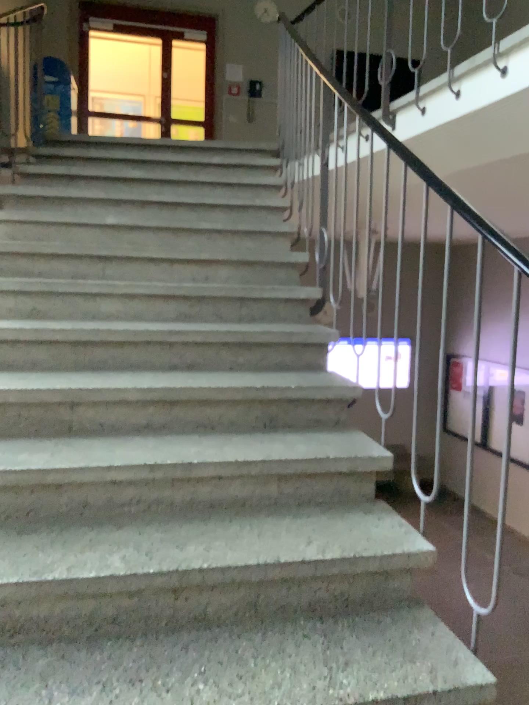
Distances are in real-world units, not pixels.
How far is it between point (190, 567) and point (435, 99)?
95.5 inches

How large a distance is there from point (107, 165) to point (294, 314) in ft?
6.47

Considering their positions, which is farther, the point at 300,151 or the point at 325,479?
the point at 300,151

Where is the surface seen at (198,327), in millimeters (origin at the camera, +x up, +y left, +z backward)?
(69, 262, -2387)

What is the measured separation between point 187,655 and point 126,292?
1.61 metres

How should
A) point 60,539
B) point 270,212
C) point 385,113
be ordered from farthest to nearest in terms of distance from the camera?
point 270,212 > point 385,113 > point 60,539

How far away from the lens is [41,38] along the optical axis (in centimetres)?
414

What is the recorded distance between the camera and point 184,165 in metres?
3.90

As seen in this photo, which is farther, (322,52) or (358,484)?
(322,52)

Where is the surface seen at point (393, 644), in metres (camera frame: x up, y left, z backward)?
(-0.69, -0.30, -1.36)

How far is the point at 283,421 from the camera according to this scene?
6.60 feet

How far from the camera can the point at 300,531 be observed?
160 centimetres

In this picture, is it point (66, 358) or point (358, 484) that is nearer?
point (358, 484)

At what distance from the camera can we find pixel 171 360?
7.23 feet

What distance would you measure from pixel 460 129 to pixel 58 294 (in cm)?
198

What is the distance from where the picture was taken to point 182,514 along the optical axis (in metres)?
1.65

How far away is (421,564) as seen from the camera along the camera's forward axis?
1.51 meters

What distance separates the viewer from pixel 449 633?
1.39 metres

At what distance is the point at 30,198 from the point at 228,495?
2393 mm

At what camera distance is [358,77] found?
344cm

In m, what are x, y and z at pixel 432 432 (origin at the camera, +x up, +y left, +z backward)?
(-0.23, -0.44, -1.55)

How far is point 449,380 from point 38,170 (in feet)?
10.1

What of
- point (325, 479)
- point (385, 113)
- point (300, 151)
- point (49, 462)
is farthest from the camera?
point (385, 113)
